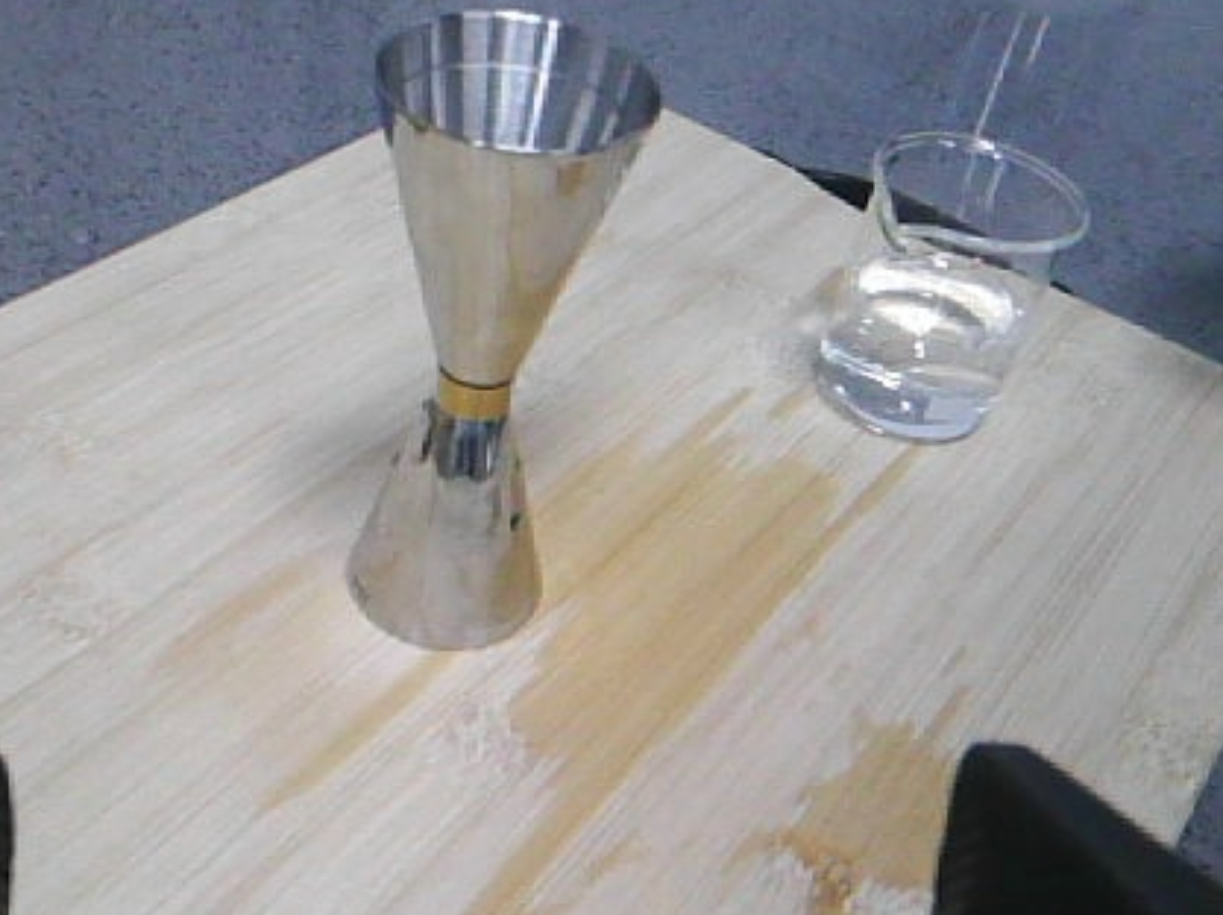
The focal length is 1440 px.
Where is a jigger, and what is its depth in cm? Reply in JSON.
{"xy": [517, 112], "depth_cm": 24.6}
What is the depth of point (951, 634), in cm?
30.9
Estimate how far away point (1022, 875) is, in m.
0.102
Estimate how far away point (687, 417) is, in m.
0.356
